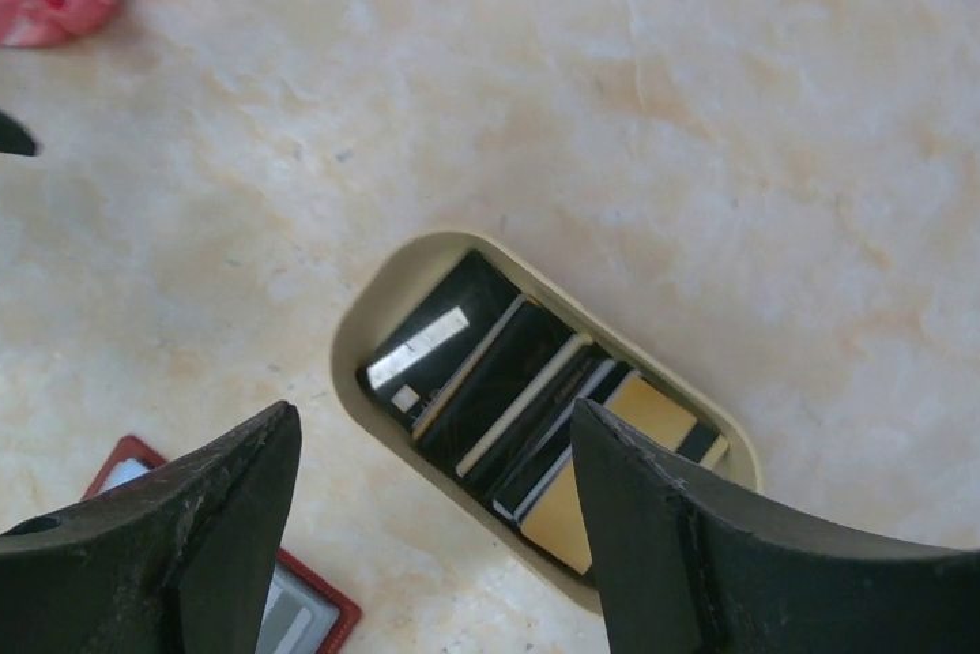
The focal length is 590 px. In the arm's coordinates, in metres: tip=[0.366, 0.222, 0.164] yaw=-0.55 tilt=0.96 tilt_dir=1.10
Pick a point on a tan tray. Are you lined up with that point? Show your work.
Tan tray: pixel (413, 271)
Spot straight below the gripper: (469, 398)
Gap right in the image ≈ -0.026 m
Gap up in the image ≈ 0.059 m
Image right, in the arm's axes = (cos(yaw), sin(yaw)) = (cos(-0.55), sin(-0.55)) = (0.853, -0.523)
Image up, in the arm's axes = (-sin(yaw), cos(yaw)) = (0.523, 0.853)
Move = gap right × image right + gap up × image up = -0.026 × (0.853, -0.523) + 0.059 × (0.523, 0.853) = (0.009, 0.064) m
New position = tip + move = (0.366, 0.222) + (0.009, 0.064) = (0.375, 0.286) m
Length of the move = √(0.009² + 0.064²) = 0.065 m
Lined up (within 0.02 m)? 0.065 ≥ 0.02, so no
